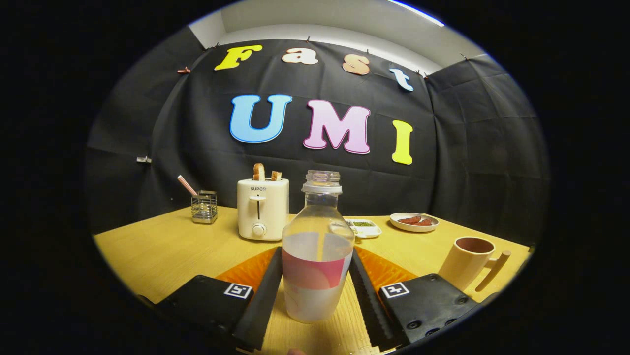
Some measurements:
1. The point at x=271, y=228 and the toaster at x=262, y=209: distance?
2.1 in.
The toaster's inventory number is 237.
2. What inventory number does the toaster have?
The toaster's inventory number is 237.
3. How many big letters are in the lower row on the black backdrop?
Three letters
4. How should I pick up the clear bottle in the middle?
Hold it gently around its body and keep it upright, since its top is open.
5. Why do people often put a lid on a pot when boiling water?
A lid traps heat, so the water boils faster and uses less energy.
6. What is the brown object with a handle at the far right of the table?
A wooden mug
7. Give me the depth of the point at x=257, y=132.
25.3 in.
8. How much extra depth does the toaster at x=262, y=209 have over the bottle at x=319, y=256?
8.9 in.
